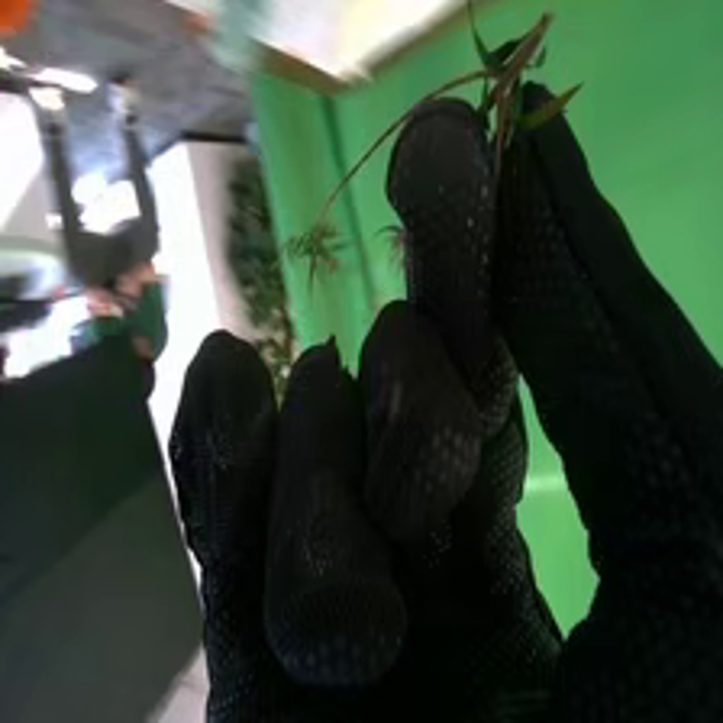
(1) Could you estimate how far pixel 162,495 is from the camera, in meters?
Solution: 0.600 m
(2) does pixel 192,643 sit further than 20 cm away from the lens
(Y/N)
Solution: Y
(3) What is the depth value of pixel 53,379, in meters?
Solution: 0.492 m
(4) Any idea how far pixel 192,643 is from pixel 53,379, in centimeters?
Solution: 31.2 cm
